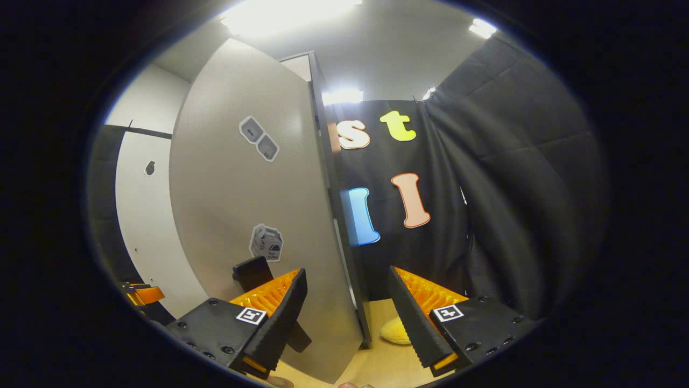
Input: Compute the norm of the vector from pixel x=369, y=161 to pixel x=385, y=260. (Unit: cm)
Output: 57.6 centimeters
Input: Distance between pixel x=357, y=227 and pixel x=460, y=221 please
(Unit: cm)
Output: 59.3 centimeters
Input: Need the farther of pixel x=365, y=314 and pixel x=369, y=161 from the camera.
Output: pixel x=369, y=161
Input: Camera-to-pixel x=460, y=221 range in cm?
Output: 79.8 centimeters
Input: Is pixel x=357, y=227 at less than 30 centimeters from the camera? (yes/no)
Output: no
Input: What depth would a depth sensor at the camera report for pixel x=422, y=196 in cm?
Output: 84.8 centimeters
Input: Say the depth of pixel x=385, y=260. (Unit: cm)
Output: 79.1 centimeters
